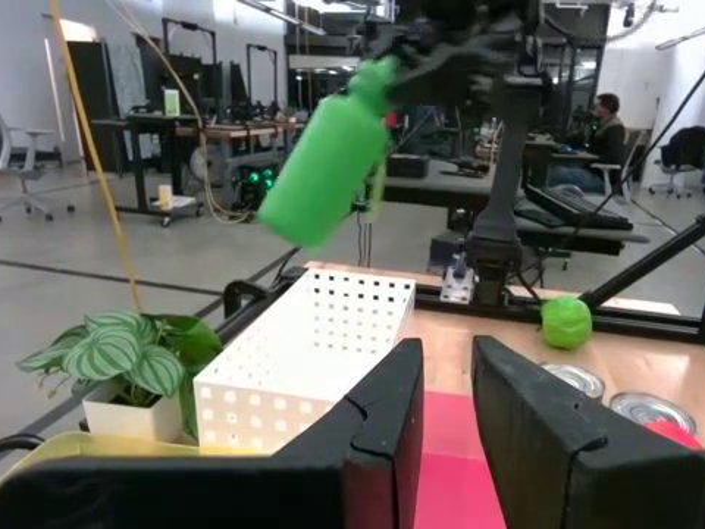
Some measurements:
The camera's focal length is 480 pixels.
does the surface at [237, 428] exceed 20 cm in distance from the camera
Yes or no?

Yes

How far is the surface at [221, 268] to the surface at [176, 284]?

34.8 cm

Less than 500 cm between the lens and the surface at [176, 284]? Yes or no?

Yes

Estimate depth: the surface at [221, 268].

334.4 cm

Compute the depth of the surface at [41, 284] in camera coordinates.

308.3 cm

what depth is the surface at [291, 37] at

556.0 cm

